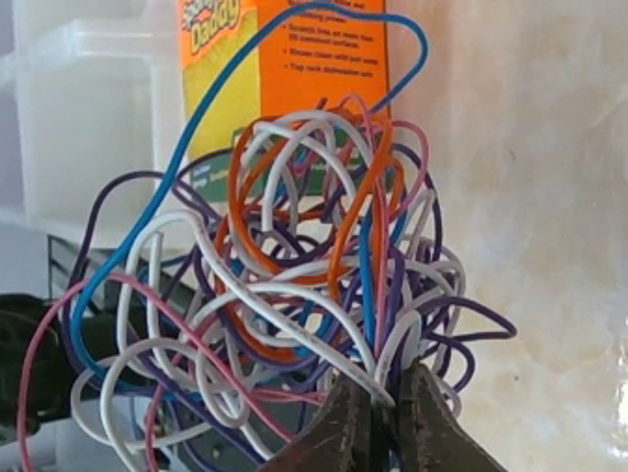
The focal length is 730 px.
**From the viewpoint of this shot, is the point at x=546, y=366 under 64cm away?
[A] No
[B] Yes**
[B] Yes

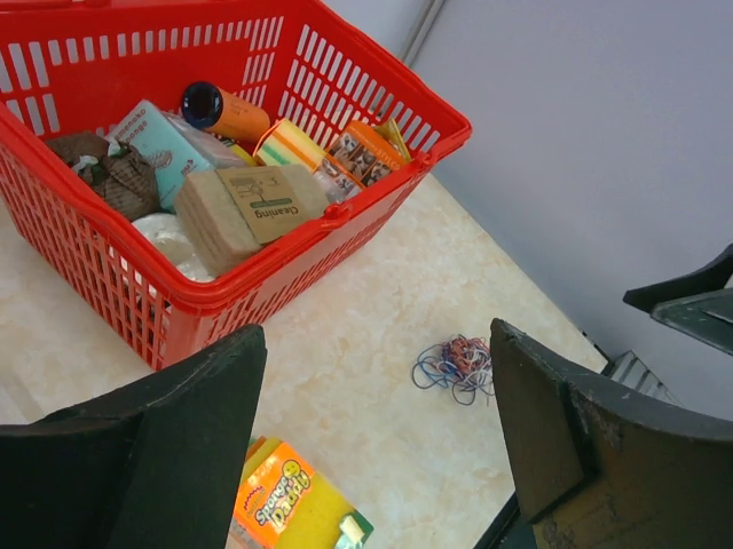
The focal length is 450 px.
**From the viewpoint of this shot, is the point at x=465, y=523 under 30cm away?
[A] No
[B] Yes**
[A] No

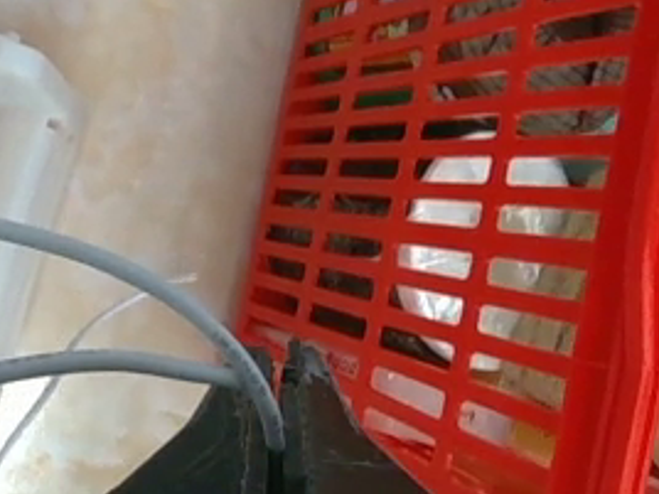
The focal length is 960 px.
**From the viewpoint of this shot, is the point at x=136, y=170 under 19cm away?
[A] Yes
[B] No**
[B] No

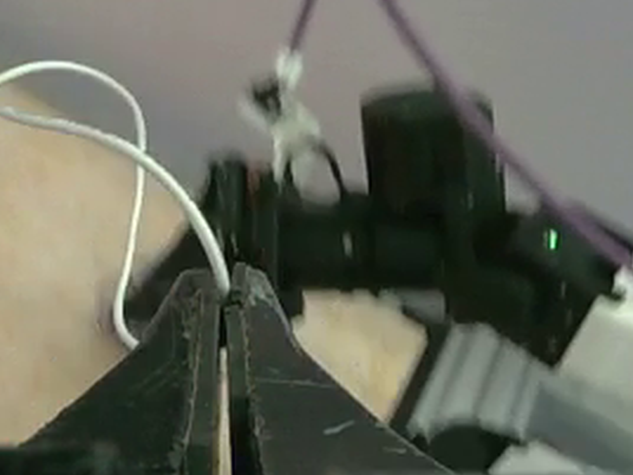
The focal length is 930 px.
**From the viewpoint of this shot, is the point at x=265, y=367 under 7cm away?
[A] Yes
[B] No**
[B] No

